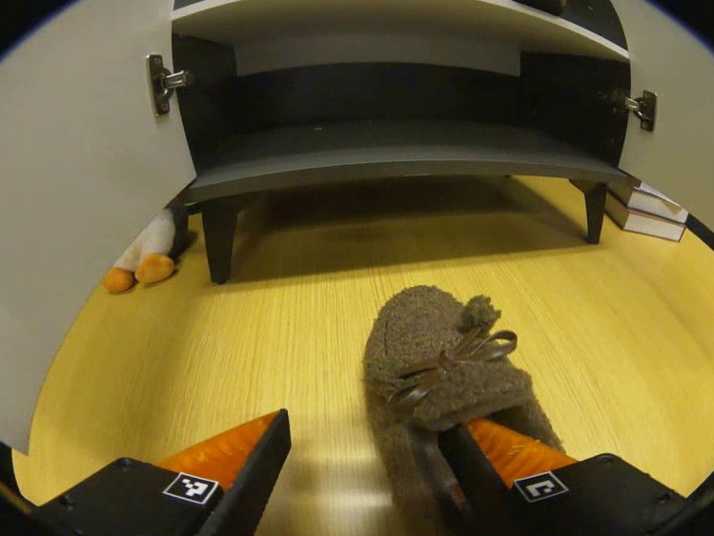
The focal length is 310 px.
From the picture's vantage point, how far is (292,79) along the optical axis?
0.39m

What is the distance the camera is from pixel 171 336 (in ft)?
0.79

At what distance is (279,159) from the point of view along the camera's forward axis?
0.808 feet

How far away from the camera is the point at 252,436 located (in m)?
0.11

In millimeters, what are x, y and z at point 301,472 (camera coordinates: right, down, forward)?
(-36, 140, 144)

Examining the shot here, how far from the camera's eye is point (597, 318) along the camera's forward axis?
0.706 ft

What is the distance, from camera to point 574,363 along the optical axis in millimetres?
183

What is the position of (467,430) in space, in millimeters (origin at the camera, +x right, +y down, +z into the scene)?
(49, 82, 111)

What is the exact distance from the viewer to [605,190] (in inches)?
10.39

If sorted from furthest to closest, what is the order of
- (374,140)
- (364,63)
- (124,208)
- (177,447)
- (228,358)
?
1. (364,63)
2. (374,140)
3. (228,358)
4. (177,447)
5. (124,208)

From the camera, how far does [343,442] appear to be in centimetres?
16.2

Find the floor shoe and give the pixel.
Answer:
(443,386)

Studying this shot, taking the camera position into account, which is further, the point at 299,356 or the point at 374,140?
the point at 374,140

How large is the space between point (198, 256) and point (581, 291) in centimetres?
43.4

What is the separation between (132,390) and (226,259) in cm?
17.2

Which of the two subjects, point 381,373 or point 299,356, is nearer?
point 381,373

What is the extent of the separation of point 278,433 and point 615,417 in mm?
230

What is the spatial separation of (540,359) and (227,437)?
21.7cm
